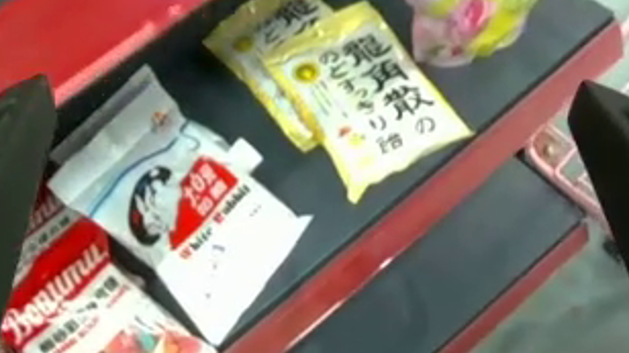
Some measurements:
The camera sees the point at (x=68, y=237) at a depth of 59.5 cm.
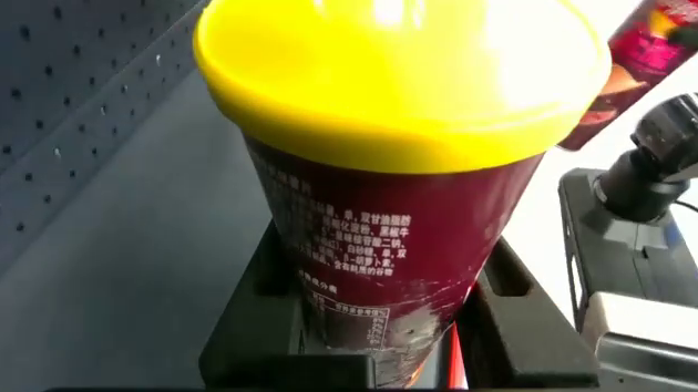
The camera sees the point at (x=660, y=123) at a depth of 41.7 cm.
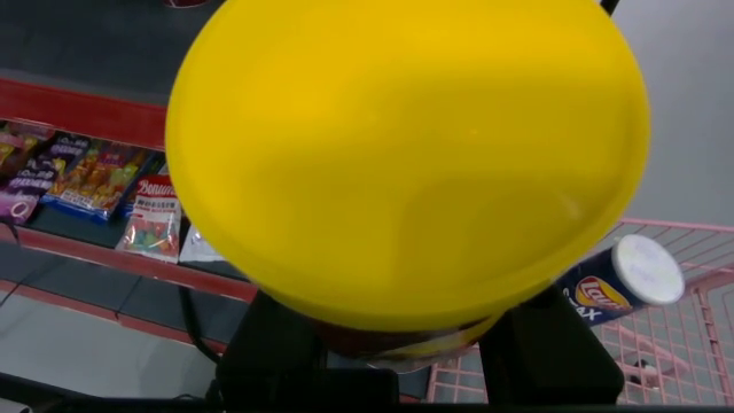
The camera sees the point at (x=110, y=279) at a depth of 110.7 cm.
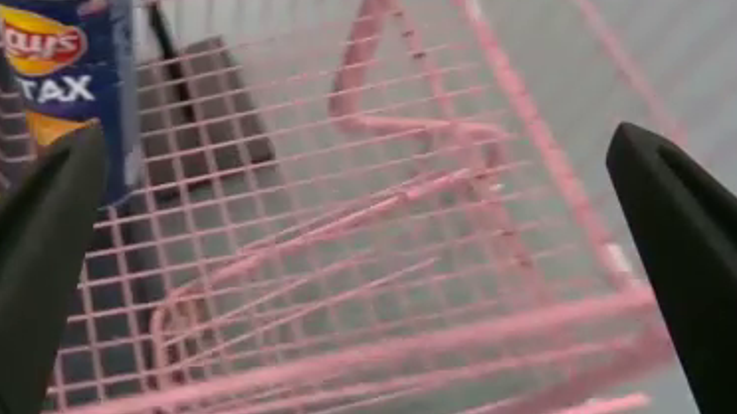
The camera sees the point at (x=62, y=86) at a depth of 31.9 cm.
